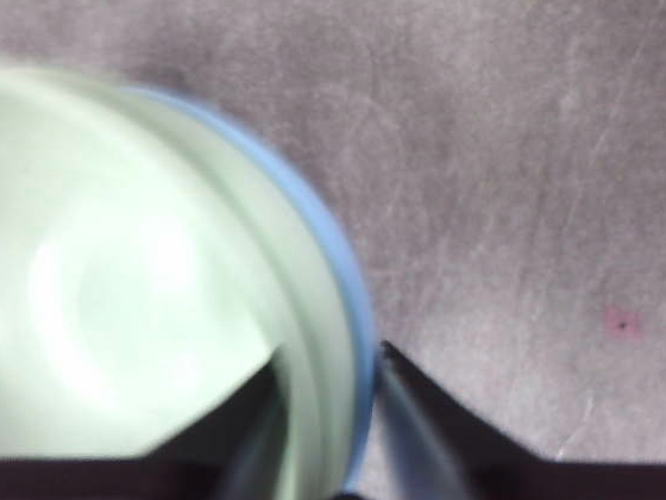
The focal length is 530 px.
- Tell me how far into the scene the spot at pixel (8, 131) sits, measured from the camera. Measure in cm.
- 13.9 cm
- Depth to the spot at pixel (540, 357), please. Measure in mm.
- 167 mm
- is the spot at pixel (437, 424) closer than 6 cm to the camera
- no
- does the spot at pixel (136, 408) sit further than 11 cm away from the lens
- yes
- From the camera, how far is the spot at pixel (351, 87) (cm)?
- 18.1 cm
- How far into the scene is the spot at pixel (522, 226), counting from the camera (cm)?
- 16.8 cm
